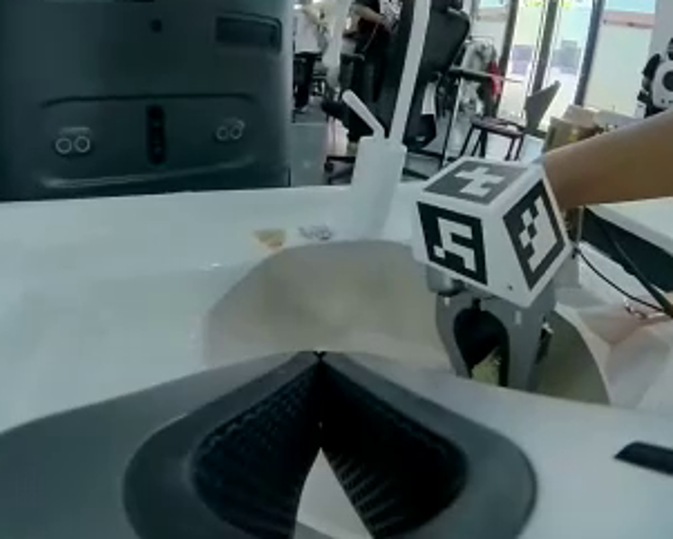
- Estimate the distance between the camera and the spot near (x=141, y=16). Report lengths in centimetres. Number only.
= 30.8
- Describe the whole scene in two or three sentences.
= A dark gripper reaches over a white table with a rounded beige item on it. On the right, an arm reaches in beside a grey gripper topped with a cube of black-and-white markers. Chairs, a person and bright glass doors or windows are in the background.
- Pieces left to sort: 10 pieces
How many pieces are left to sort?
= 10 pieces
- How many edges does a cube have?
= Twelve edges
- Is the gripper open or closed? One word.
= Closed
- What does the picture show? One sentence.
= A gripper's view of a white table with a beige rounded item, a white object standing upright and a second gripper carrying a marker cube.
